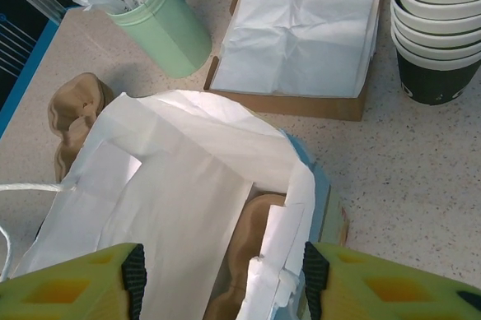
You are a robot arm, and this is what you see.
Fingertips to the box at x=347, y=109: how far? Answer: 33.6 centimeters
fingers to the paper bag at x=166, y=169 how far Answer: 16.8 centimeters
